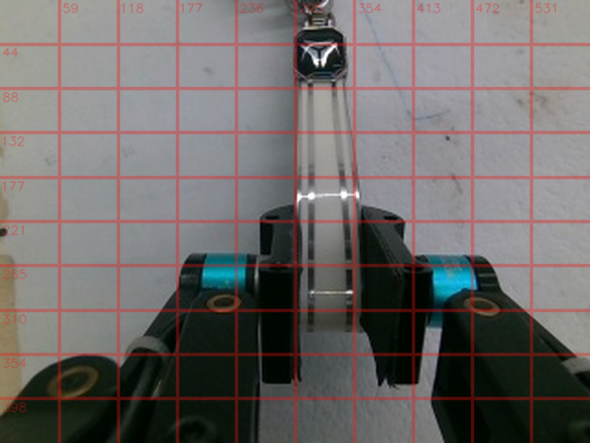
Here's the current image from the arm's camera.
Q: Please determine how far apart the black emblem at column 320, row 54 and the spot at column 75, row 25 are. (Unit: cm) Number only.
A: 9.9
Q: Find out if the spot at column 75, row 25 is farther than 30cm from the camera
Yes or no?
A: No.
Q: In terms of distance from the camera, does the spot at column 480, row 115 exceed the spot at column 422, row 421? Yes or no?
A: Yes.
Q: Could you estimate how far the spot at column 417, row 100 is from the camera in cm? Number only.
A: 13.7
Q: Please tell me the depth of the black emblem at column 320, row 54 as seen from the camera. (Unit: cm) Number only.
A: 11.6
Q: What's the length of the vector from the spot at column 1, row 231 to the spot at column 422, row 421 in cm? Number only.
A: 14.4
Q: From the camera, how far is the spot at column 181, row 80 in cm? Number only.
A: 14.1
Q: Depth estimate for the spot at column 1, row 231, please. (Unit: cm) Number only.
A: 13.0
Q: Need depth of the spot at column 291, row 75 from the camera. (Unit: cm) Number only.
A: 14.1
